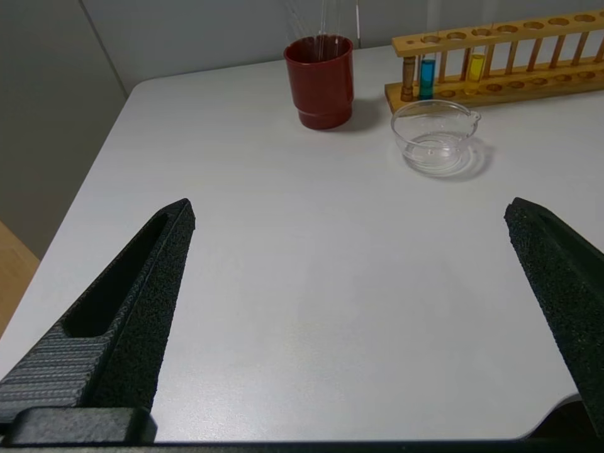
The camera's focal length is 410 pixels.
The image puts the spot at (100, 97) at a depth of 28.6 inches.
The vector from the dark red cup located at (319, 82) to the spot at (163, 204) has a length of 8.6 inches.
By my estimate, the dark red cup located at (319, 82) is 18.1 inches from the camera.
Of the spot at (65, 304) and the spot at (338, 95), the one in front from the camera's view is the spot at (65, 304).
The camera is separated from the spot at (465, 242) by 13.7 inches.
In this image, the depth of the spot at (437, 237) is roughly 14.1 inches.
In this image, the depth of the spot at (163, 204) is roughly 17.4 inches.
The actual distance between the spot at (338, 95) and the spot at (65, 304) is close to 13.8 inches.
